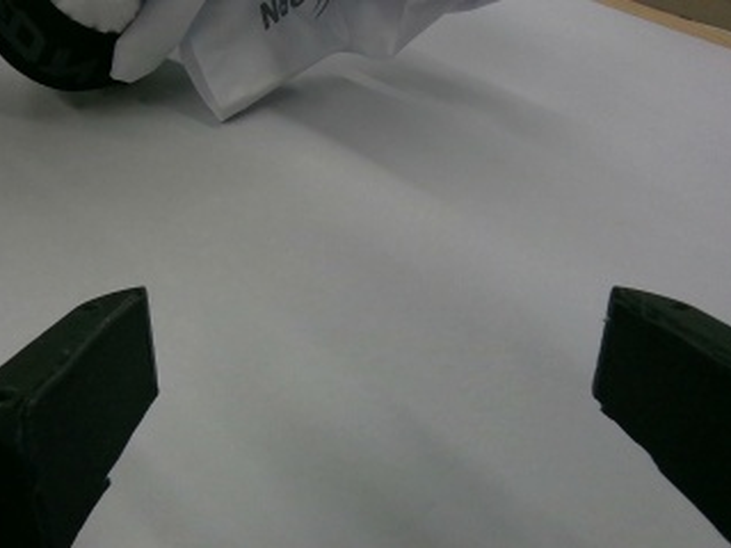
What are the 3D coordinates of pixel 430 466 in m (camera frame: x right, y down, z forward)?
(0.016, 0.050, 0.129)

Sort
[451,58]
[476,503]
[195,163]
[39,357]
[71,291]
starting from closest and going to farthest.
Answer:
[39,357] → [476,503] → [71,291] → [195,163] → [451,58]

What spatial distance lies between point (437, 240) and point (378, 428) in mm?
76

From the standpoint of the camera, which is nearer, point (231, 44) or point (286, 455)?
point (286, 455)

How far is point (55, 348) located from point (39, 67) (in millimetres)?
180

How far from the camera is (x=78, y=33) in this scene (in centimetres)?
18.4

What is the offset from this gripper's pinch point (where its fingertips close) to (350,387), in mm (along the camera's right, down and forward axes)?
(-5, 25, 27)

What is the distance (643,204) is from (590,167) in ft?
0.09

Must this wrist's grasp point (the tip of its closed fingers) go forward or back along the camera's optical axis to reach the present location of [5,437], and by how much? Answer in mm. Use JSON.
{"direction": "back", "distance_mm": 59}

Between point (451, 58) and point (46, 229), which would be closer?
point (46, 229)

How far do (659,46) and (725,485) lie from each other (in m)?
0.33

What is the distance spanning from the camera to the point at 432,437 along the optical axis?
13.4 cm

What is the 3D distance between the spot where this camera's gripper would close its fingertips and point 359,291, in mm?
50

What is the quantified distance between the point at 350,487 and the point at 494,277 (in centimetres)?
8.8

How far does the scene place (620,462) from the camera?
137mm

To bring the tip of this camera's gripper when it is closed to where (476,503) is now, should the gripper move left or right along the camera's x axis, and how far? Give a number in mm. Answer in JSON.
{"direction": "right", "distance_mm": 26}

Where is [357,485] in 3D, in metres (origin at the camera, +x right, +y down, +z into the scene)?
(-0.002, 0.052, 0.123)

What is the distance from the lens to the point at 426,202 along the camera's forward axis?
19.7cm

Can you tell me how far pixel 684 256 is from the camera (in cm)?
19.5

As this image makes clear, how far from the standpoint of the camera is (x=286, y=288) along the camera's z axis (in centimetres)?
16.0

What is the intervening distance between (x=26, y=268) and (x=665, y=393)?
0.17 meters

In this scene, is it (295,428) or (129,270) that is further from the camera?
(129,270)

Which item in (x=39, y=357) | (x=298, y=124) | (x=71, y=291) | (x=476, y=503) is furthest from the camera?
(x=298, y=124)

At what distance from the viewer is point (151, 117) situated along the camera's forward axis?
0.692ft

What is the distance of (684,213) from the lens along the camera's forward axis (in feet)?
0.70

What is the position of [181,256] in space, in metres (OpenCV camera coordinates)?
(-0.062, -0.006, 0.162)

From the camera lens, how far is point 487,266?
0.18 meters
